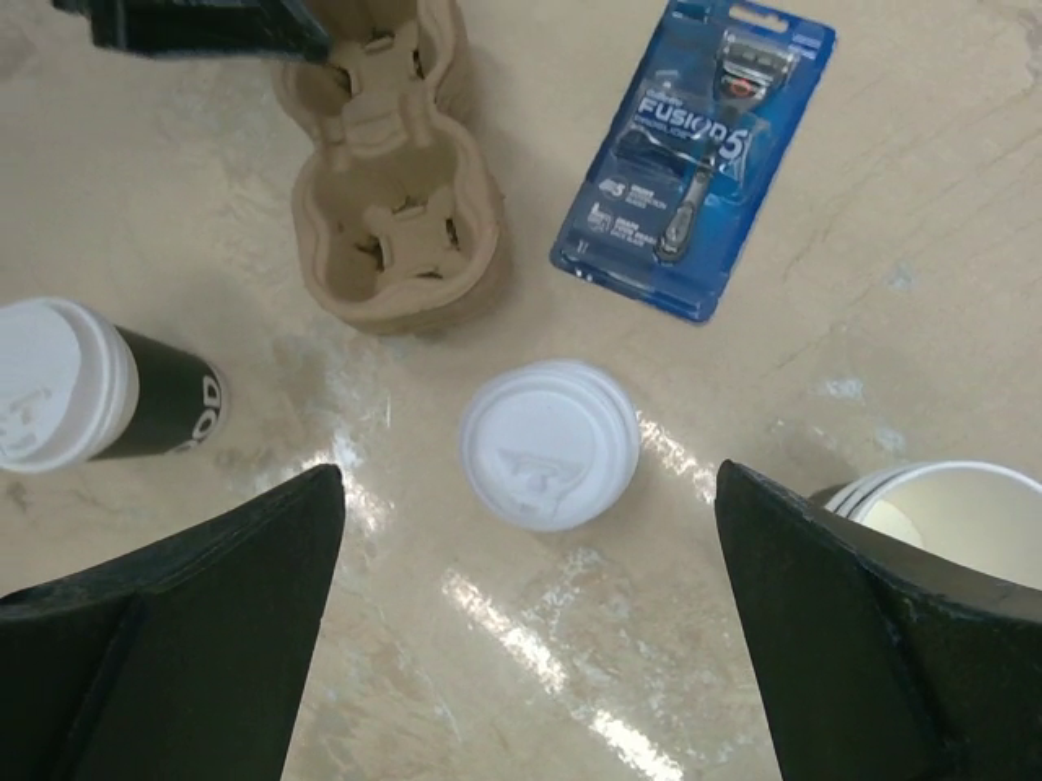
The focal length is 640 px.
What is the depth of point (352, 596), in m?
0.389
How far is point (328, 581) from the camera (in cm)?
13.7
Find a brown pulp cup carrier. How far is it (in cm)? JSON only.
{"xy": [393, 196], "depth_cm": 36.4}
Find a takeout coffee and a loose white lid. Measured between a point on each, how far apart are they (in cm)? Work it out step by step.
Takeout coffee: at (65, 399), depth ≈ 29.3 cm
Loose white lid: at (549, 445), depth ≈ 35.8 cm
Gap in the image plane ≈ 22.6 cm
Depth gap = 35.8 - 29.3 = 6.5 cm
Distance = sqrt(gap in the image plane^2 + depth gap^2) = sqrt(22.6^2 + 6.5^2) = 23.5 cm
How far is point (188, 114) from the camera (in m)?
0.445
